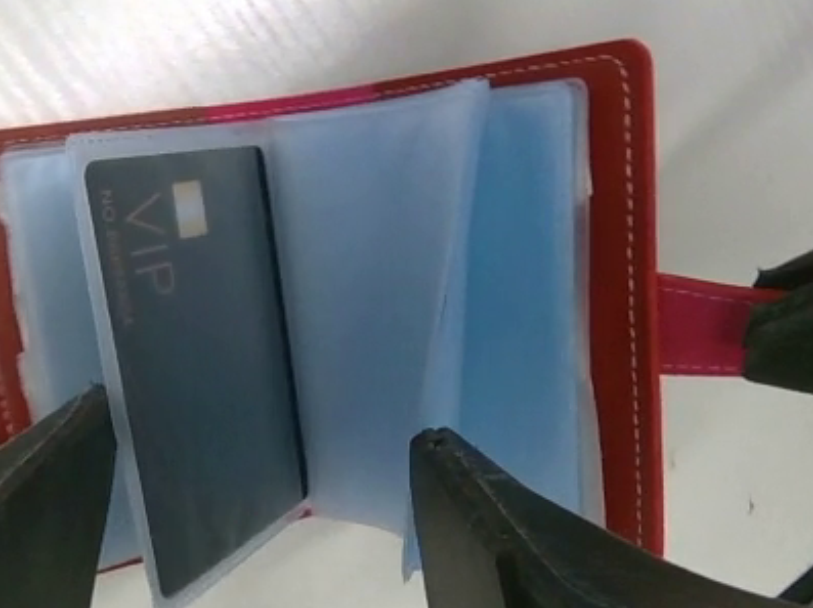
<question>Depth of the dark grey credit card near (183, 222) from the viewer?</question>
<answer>Maybe 6.1 in.</answer>
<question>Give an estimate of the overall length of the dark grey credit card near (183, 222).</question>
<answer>Looks like 3.2 in.</answer>
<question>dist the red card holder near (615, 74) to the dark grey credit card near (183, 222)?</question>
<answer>3.2 in</answer>
